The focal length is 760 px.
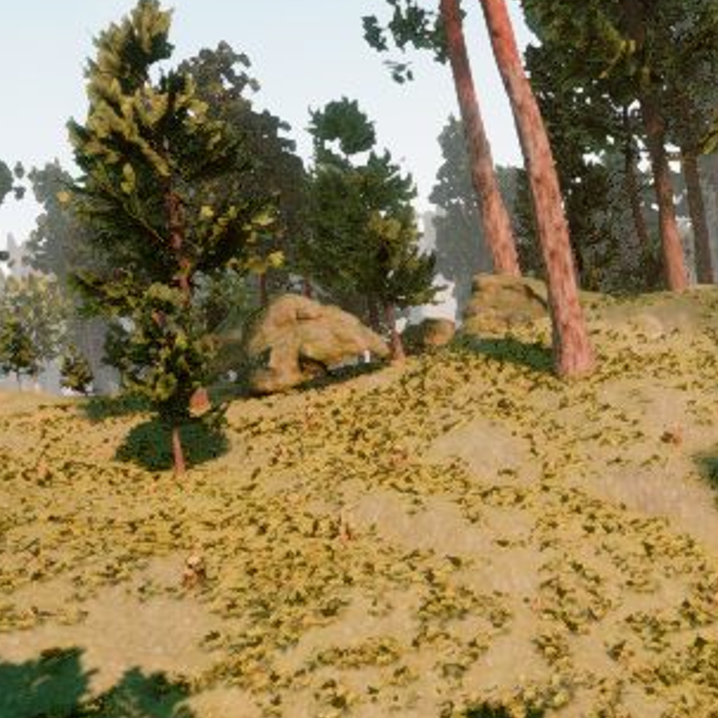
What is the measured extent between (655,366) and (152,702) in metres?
21.9

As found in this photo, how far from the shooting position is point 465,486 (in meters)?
21.8

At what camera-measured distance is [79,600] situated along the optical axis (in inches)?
700

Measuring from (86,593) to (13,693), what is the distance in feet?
10.2

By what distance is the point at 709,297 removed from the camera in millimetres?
34803

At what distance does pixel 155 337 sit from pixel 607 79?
35007 millimetres

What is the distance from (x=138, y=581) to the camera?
18.3 m

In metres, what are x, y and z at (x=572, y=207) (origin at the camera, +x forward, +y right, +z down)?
(59.00, 17.20, -12.00)

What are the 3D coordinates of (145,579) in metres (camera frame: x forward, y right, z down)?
(18.38, -4.85, 5.19)

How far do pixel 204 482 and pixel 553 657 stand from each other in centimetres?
1270

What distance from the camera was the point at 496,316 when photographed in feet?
123

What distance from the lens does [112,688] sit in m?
15.4

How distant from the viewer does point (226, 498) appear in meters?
22.9

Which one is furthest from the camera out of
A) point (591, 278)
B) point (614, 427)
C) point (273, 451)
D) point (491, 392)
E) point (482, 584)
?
point (591, 278)

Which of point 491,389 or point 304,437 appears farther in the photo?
point 491,389

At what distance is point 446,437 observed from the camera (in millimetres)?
25138

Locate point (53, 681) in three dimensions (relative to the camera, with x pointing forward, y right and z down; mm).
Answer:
(15484, -5832, 6311)

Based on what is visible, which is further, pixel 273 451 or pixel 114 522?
pixel 273 451

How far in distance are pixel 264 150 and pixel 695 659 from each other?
59333mm

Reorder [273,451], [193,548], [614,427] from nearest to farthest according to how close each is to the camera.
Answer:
[193,548] < [614,427] < [273,451]

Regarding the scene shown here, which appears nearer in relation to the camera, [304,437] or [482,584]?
[482,584]

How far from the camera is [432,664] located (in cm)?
1547

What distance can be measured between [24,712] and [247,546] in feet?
20.8
